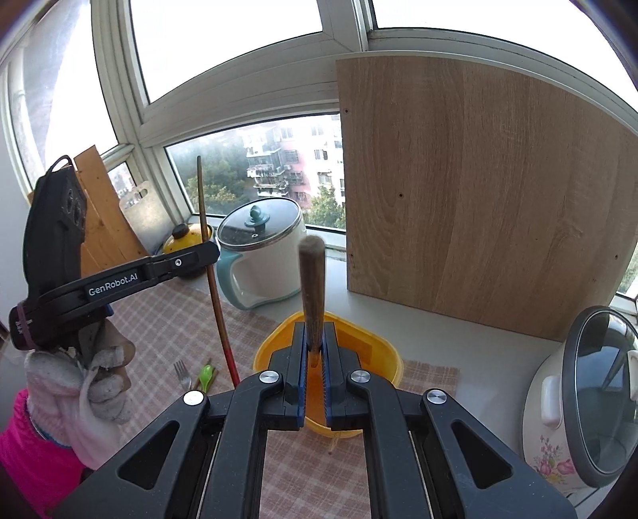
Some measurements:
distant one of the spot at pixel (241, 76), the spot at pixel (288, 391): The spot at pixel (241, 76)
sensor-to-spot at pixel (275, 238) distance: 395 millimetres
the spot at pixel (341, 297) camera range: 473 millimetres
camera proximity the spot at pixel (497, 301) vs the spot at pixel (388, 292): The spot at pixel (497, 301)
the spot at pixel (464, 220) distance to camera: 295 millimetres
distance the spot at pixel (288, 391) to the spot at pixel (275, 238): 338 millimetres
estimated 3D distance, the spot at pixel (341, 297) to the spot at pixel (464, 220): 270 millimetres
